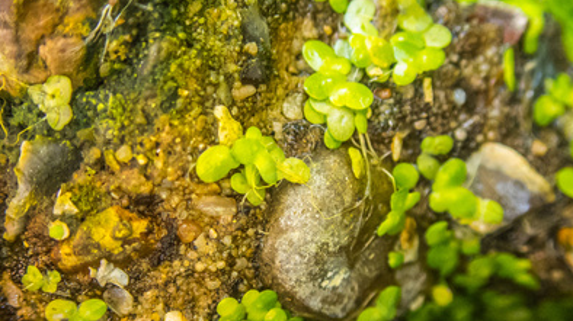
Looking through the camera, the aquatic plant seen at [253, 164] is about 4cm away.
Seen from the camera, the cluster of green leaves seen at [367, 57] lies at a depth of 4cm.
Along the camera's viewing axis, the rock seen at [327, 238] is 4cm out.
The surface at [150, 244] sits 4cm from the camera.
